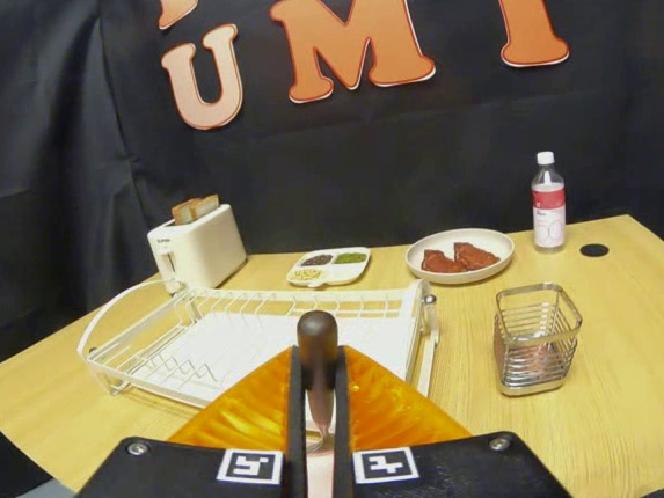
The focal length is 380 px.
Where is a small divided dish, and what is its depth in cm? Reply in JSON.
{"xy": [329, 265], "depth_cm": 74.1}
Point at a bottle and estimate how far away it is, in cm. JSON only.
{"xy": [548, 202], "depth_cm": 56.4}
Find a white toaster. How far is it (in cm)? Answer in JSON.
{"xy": [197, 244], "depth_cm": 70.9}
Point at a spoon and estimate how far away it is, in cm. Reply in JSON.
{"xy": [316, 332], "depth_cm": 11.5}
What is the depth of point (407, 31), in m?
0.730
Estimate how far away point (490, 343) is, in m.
0.390
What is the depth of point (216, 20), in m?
0.894
